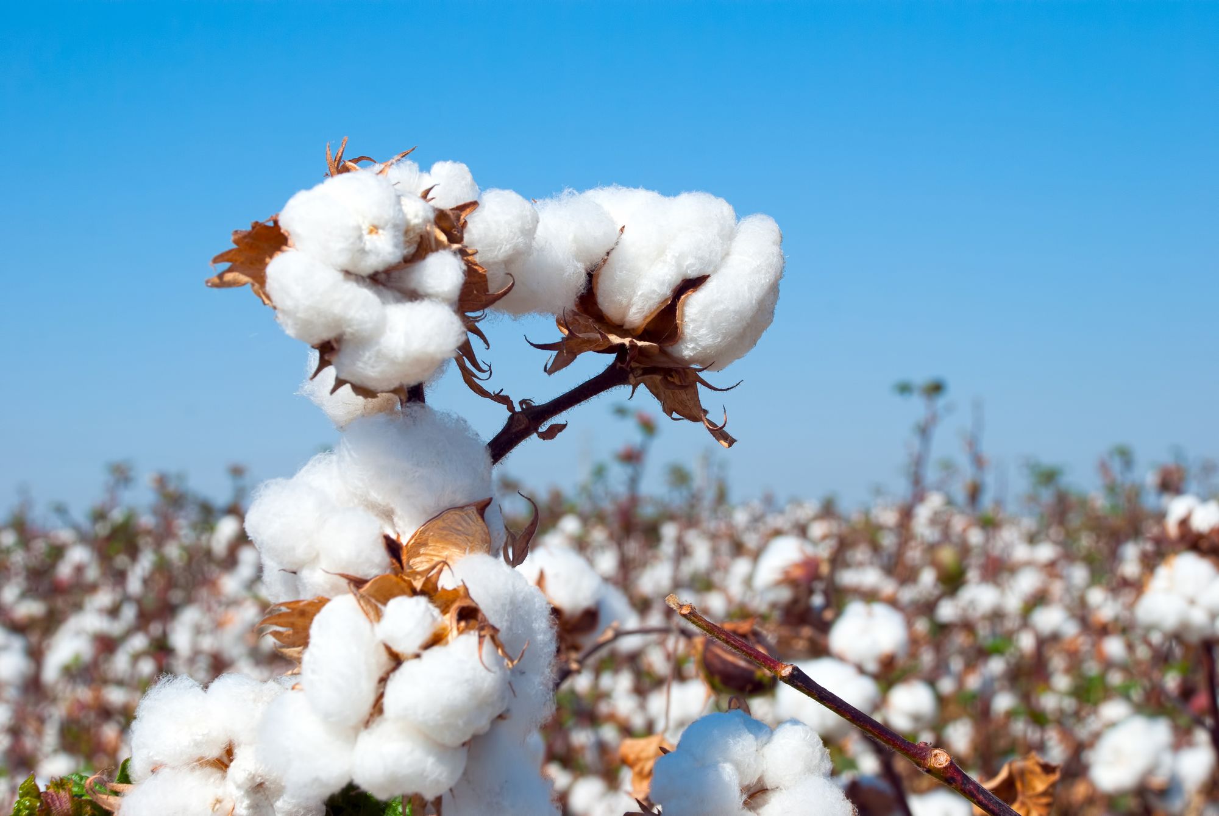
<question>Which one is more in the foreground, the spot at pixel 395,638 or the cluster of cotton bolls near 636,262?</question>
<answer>spot at pixel 395,638</answer>
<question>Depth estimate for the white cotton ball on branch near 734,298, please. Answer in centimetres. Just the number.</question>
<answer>39.0</answer>
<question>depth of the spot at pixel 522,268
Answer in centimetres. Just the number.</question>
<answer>38.2</answer>
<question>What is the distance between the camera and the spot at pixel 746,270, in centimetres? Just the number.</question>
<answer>39.4</answer>
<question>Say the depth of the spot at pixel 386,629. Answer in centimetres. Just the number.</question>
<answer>33.5</answer>
